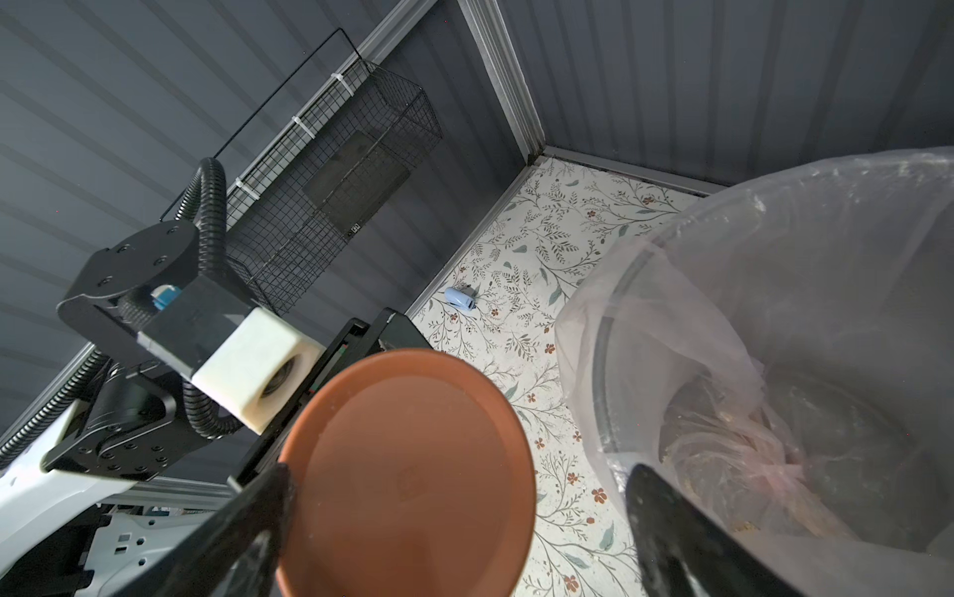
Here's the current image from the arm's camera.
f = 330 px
Q: Move the jaws to point at the terracotta lid at (x=405, y=454): how far each way? Measure in mm. A rough figure will do.
A: Left by 18mm, then up by 2mm.
Q: Is the terracotta lid at (x=405, y=454) beyond where the jaws end up after a 20mm advance along their pointing direction? (yes/no)
A: No.
